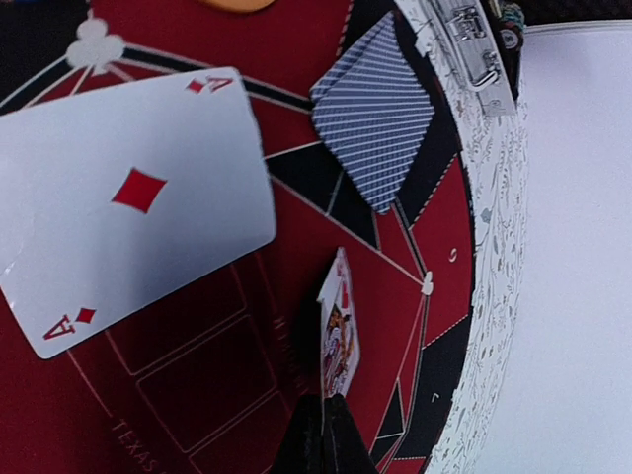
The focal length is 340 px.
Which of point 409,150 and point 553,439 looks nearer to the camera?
point 409,150

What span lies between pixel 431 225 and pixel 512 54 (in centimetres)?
26.3

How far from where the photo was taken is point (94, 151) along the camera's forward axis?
7.1 centimetres

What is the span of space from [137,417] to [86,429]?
17mm

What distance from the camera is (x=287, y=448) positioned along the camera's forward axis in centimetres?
6.4

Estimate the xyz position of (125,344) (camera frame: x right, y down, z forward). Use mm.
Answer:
(-54, 31, 81)

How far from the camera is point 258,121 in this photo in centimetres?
10.9

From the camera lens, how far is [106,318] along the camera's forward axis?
0.250 feet

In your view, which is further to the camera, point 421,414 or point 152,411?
point 421,414

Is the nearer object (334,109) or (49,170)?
(49,170)

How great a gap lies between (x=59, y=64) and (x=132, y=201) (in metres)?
0.044

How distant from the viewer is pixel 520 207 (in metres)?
0.436

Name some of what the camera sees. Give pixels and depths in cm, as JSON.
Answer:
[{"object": "red face card", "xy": [336, 331], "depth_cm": 13.0}]

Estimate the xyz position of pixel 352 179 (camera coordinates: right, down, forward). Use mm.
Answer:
(14, -24, 141)

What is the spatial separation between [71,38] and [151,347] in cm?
9.0

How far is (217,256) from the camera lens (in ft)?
0.329

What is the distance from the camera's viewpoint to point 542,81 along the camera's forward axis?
458 millimetres

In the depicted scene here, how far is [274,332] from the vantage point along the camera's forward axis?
0.120 m
